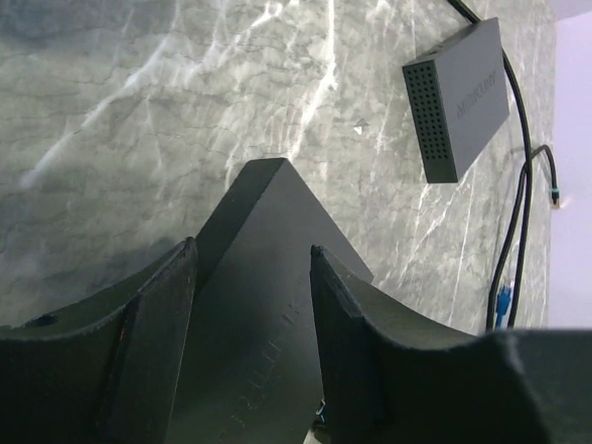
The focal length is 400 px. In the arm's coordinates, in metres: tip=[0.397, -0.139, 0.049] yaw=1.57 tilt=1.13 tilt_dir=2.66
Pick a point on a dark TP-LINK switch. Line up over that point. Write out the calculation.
Dark TP-LINK switch: at (456, 87)
Where the gripper would land: (236, 250)
Error right in the image ~ 0.216 m
Error up in the image ~ 0.120 m
Image right, in the arm's axes = (cos(yaw), sin(yaw)) = (cos(1.57), sin(1.57)) = (0.001, 1.000)
Image up, in the arm's axes = (-sin(yaw), cos(yaw)) = (-1.000, 0.001)
Move = error right * image right + error up * image up = 0.216 * (0.001, 1.000) + 0.120 * (-1.000, 0.001) = (-0.120, 0.216) m
New position = tip + move = (0.397, -0.139) + (-0.120, 0.216) = (0.277, 0.077) m
Distance to move = sqrt((-0.120)**2 + 0.216**2) = 0.247 m
Lined up to begin with (within 0.02 m)? 0.247 >= 0.02, so no
